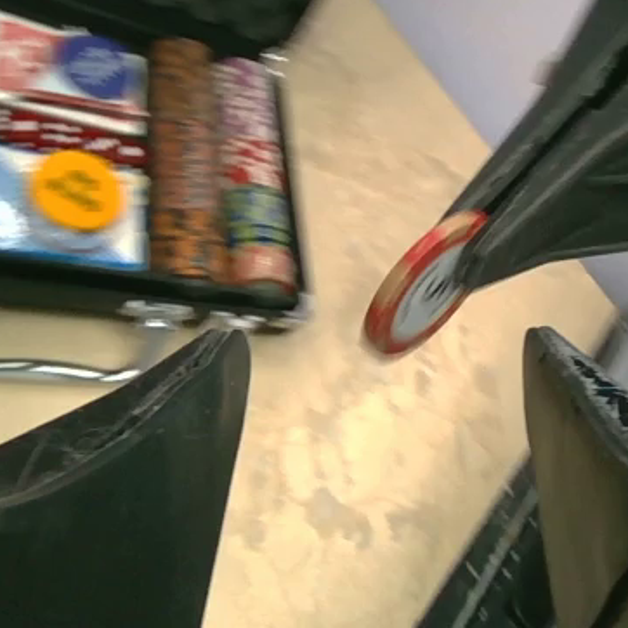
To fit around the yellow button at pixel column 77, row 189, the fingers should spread 4.5 centimeters.
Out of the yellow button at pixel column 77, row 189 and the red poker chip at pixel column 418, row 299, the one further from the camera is the yellow button.
